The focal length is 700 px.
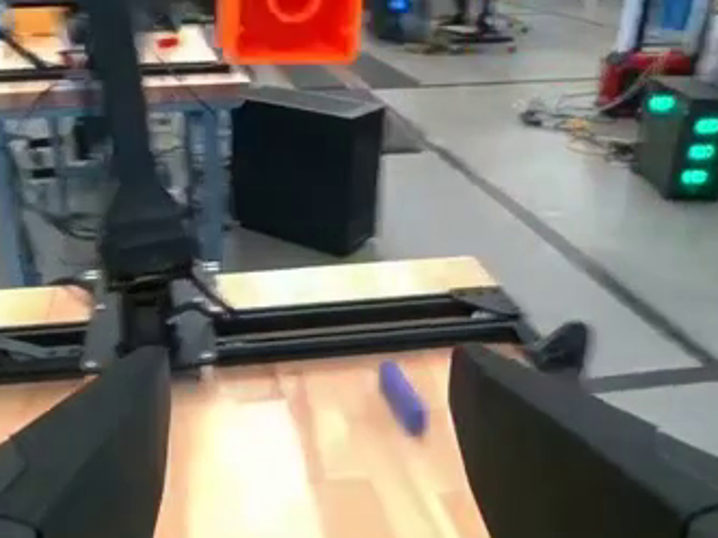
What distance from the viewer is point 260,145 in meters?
2.66

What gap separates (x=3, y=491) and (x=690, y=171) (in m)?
3.79

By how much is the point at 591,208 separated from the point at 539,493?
11.219ft

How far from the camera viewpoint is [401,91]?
5.15 metres

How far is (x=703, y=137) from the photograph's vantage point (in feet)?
11.22

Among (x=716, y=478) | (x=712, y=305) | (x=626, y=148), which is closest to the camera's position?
(x=716, y=478)

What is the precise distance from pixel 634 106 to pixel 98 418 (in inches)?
191.63

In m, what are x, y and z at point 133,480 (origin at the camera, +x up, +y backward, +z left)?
(-0.025, -0.078, 0.026)

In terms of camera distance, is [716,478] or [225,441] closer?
[716,478]

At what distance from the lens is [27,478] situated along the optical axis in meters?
0.06

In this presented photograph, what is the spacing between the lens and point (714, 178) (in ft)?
11.48

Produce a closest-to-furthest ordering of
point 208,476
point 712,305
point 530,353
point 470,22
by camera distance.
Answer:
point 208,476, point 530,353, point 712,305, point 470,22

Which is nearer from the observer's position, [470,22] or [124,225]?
[124,225]

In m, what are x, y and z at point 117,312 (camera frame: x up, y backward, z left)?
(-0.042, -0.648, 0.232)

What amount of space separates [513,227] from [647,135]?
1135 mm

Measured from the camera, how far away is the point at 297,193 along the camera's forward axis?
8.722 feet

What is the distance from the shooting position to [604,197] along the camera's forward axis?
11.455 feet

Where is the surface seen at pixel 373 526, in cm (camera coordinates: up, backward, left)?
(-18.4, -51.0, -0.8)

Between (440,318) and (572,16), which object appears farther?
(572,16)

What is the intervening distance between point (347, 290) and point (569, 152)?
3.54m

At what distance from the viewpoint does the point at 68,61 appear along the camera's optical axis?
1835 mm

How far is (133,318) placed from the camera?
2.078 feet

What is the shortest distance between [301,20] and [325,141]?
2.39m
